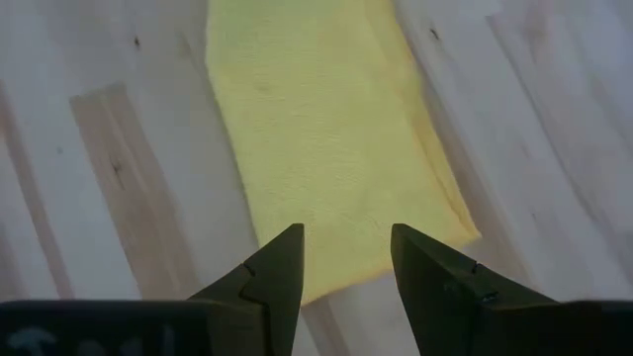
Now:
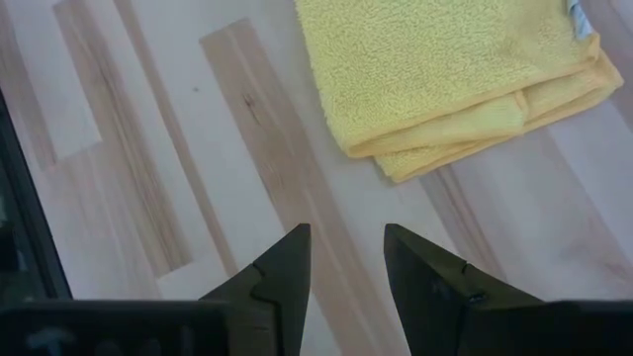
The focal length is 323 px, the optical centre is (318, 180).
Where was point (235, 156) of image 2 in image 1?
[97, 222]
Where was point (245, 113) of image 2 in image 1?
[112, 178]
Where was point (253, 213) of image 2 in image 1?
[111, 281]
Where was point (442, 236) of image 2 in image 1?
hidden
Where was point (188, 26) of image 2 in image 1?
[58, 83]
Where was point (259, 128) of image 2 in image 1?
[125, 194]
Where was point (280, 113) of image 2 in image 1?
[148, 181]
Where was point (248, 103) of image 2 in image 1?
[116, 169]
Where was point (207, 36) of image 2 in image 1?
[78, 95]
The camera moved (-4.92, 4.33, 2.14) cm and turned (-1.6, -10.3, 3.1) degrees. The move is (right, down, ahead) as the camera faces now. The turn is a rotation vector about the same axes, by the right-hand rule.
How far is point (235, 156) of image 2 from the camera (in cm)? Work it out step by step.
Same point in image 1: (97, 222)
Lens distortion: small
Without the rotation = (97, 222) rotated by (1.6, 10.3, -3.1) degrees = (176, 219)
Parallax in y = 219 - 156 = 63 px
Pixels from centre = 219 - 180 = 39 px
Depth = (focal length * move down - pixels from centre * move ahead) / parallax = (323 * 4.33 - 39 * 2.14) / 63 = (1398.59 - 83.46) / 63 = 1315.13 / 63 = 20.9 cm
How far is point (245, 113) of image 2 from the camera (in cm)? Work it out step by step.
Same point in image 1: (112, 178)
Lens distortion: small
Without the rotation = (112, 178) rotated by (1.6, 10.3, -3.1) degrees = (186, 178)
Parallax in y = 178 - 113 = 65 px
Pixels from centre = 178 - 180 = -2 px
Depth = (focal length * move down - pixels from centre * move ahead) / parallax = (323 * 4.33 - (-2) * 2.14) / 65 = (1398.59 - (-4.28)) / 65 = 1402.87 / 65 = 21.6 cm
